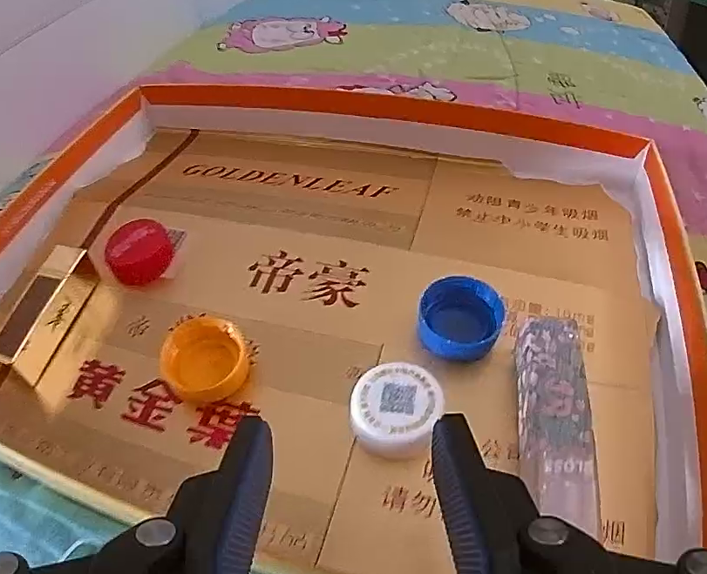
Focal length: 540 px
<question>How far does the camera sit from the blue cap at <460, 317>? Use a full sentence.</question>
<answer>The picture puts the blue cap at <460, 317> at a depth of 19.2 centimetres.</answer>
<question>Depth-wise, which is further back, the red cap at <138, 252> or the white cap at <395, 398>? Use a full sentence.</question>
<answer>Of the red cap at <138, 252> and the white cap at <395, 398>, the one farther from the camera is the red cap.</answer>
<question>How far is it from the orange cap at <203, 356> over to the spot at pixel <498, 372>? Use a full sentence.</question>
<answer>Measured point to point, the orange cap at <203, 356> and the spot at pixel <498, 372> are 10.5 centimetres apart.</answer>
<question>Estimate the distance that separates the spot at pixel <514, 185> and the white cap at <395, 398>. Use a full sentence.</question>
<answer>A string stretched from the spot at pixel <514, 185> to the white cap at <395, 398> would measure 14.8 centimetres.</answer>
<question>What's the range from the camera to the orange-rimmed shallow box at <388, 107>? Use a full sentence.</question>
<answer>The distance between the lens and the orange-rimmed shallow box at <388, 107> is 27.3 centimetres.</answer>
<question>Less than 7.6 centimetres between the lens and the gold lighter box at <42, 317>? (Y/N)</question>
<answer>N</answer>
<question>what is distance of the orange cap at <203, 356> to the camera
Use a full sentence.</question>
<answer>The distance from the camera to the orange cap at <203, 356> comes out to 18.5 centimetres.</answer>
